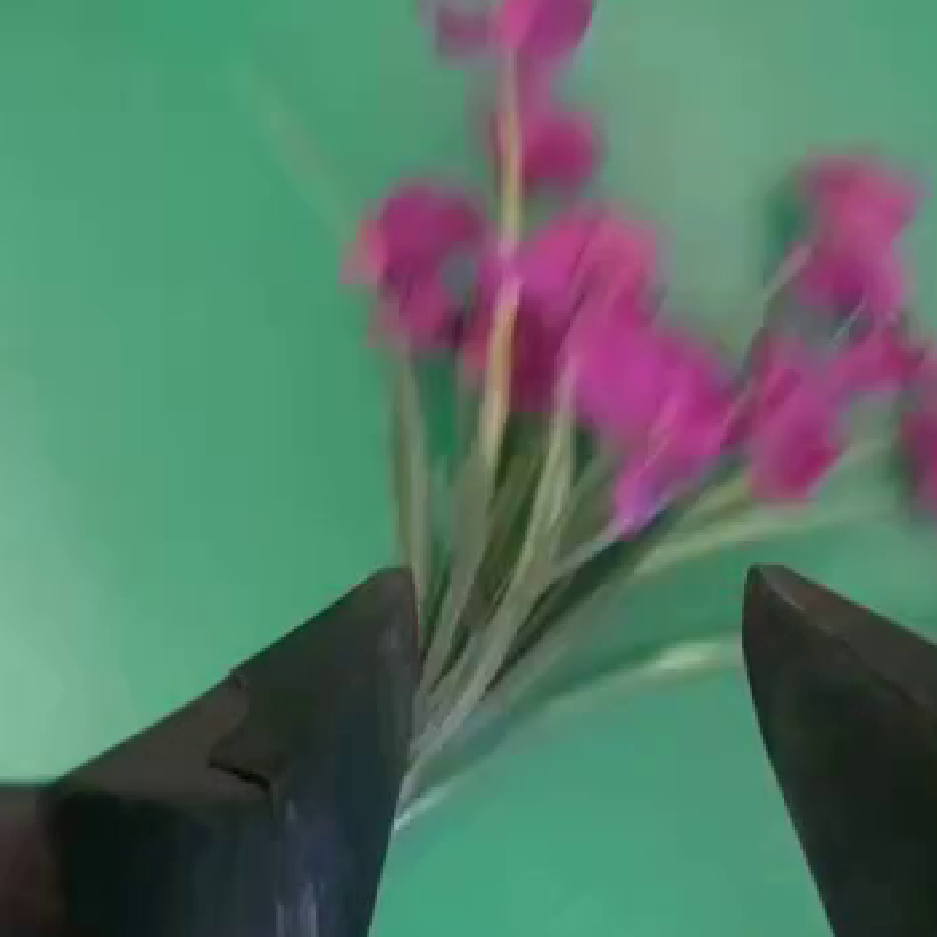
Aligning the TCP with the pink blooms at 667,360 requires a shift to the right.
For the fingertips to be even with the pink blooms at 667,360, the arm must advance 9.2 centimeters.
